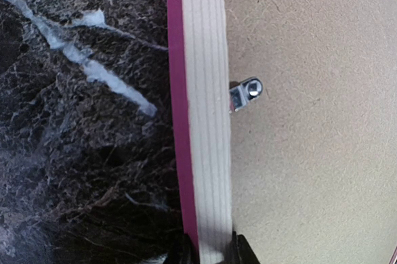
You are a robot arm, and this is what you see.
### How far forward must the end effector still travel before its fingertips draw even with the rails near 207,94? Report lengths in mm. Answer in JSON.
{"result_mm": 6}

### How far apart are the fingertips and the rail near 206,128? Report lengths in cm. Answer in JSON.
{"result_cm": 6}

